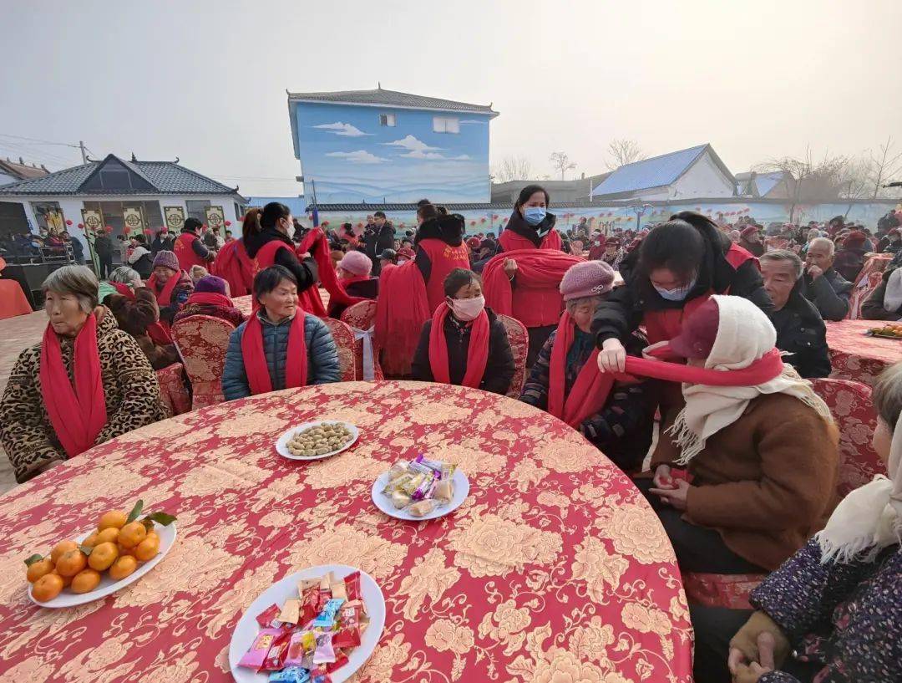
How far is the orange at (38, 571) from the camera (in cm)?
100.3
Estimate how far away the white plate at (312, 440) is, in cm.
167.6
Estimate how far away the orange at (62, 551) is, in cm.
102.0
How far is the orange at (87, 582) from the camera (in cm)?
100.3
